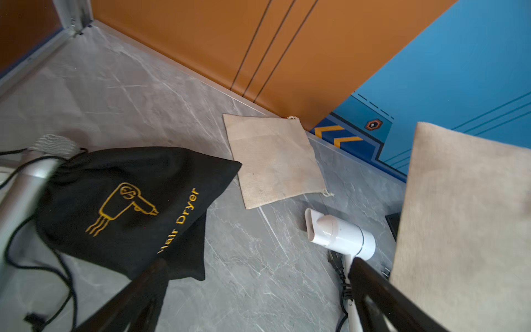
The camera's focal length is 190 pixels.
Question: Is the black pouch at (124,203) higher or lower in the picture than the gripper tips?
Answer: higher

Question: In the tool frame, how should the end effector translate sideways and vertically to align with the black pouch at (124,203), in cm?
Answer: 16.6 centimeters to the left, 5.7 centimeters down

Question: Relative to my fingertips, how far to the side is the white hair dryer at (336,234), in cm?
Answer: 15.4 centimeters to the right

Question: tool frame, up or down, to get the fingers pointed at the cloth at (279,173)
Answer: down

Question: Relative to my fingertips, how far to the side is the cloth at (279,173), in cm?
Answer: 4.6 centimeters to the right

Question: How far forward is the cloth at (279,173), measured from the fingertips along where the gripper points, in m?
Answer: approximately 0.322 meters

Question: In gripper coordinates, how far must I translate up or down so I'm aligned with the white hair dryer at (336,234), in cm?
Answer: 20.1 centimeters down

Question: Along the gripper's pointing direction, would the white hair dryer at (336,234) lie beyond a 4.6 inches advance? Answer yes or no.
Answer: yes

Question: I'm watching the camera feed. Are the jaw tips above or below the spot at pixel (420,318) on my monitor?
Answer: above

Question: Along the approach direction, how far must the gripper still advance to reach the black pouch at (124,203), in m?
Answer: approximately 0.121 meters

